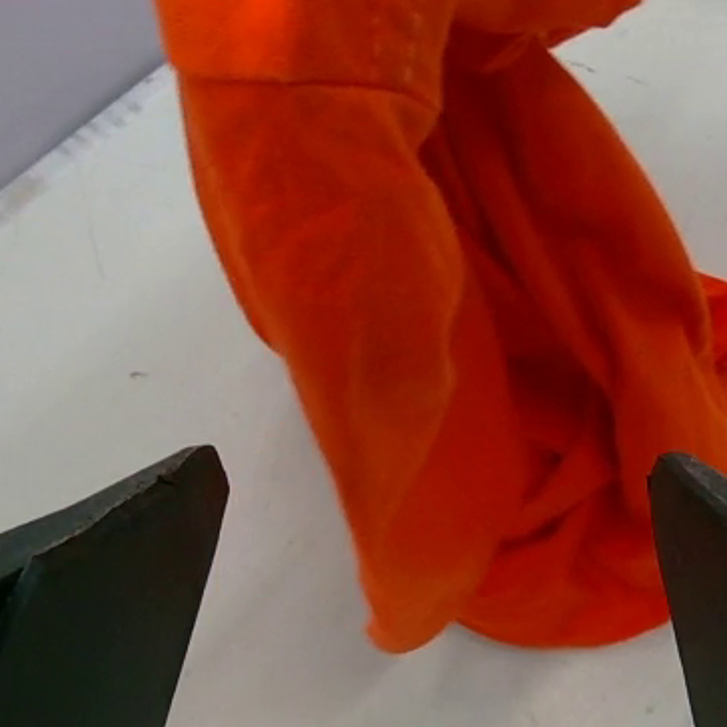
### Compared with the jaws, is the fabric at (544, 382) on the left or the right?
right

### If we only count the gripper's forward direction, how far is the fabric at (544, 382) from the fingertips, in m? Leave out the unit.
0.111

